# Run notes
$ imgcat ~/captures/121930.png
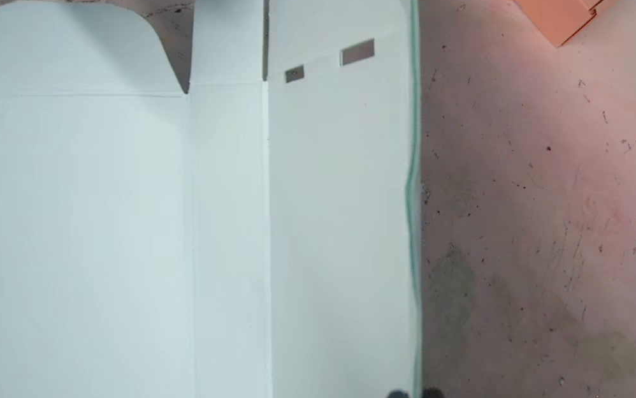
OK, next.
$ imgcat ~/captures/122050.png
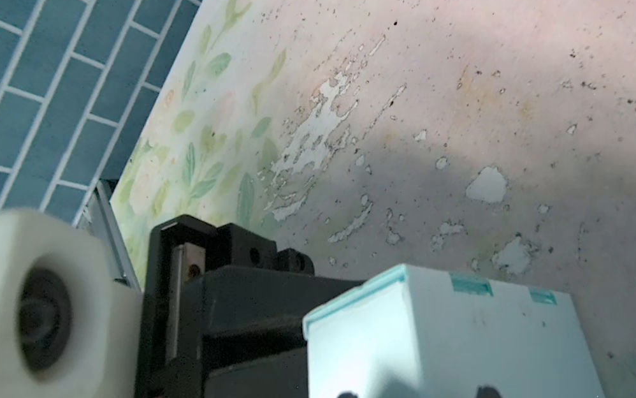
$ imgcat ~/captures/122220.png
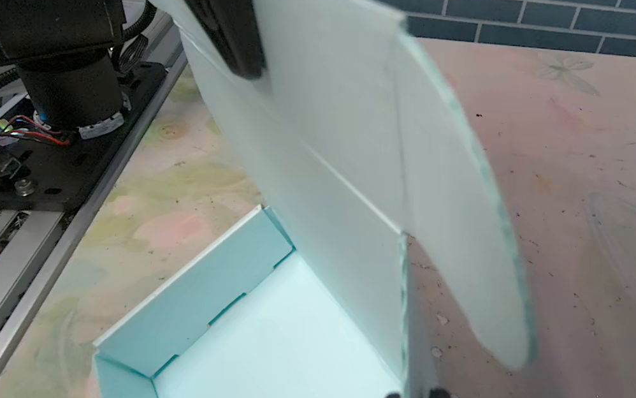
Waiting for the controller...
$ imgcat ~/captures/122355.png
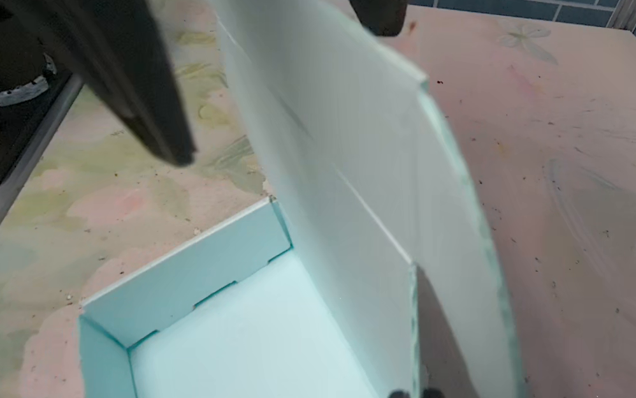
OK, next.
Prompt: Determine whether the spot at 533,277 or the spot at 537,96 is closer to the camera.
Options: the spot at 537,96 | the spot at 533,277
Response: the spot at 533,277

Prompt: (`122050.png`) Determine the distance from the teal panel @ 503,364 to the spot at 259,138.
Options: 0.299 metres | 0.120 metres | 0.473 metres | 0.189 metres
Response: 0.299 metres

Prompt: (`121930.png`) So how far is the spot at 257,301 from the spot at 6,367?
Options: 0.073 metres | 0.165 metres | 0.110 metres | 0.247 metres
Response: 0.110 metres

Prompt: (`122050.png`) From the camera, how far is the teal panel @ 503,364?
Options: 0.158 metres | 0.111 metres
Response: 0.111 metres

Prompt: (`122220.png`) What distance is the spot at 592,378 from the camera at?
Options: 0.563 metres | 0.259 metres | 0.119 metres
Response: 0.259 metres

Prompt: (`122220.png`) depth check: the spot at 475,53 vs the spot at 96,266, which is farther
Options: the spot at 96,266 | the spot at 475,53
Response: the spot at 475,53

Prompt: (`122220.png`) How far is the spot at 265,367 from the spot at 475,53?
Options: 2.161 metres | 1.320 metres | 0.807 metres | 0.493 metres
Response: 0.493 metres

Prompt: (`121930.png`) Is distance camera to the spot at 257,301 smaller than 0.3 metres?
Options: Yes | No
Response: Yes

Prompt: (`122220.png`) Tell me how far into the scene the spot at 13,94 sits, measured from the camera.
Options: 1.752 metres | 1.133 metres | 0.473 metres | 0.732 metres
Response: 0.473 metres

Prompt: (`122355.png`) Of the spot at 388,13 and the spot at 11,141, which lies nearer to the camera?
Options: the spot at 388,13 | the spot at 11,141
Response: the spot at 388,13

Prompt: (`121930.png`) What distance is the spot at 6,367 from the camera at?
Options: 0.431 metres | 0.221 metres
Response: 0.221 metres

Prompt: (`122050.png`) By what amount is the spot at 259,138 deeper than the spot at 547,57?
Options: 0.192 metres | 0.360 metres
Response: 0.192 metres

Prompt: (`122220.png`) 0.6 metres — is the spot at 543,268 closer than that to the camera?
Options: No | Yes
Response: Yes

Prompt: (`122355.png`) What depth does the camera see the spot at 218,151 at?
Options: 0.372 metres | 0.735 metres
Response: 0.372 metres

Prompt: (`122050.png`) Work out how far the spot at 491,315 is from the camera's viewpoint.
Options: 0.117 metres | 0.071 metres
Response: 0.117 metres

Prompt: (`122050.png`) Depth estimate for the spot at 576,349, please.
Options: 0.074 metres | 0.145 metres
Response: 0.145 metres

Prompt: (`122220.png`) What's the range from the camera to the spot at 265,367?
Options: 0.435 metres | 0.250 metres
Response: 0.250 metres

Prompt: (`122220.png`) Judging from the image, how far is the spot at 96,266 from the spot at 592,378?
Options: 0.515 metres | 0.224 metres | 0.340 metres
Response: 0.340 metres

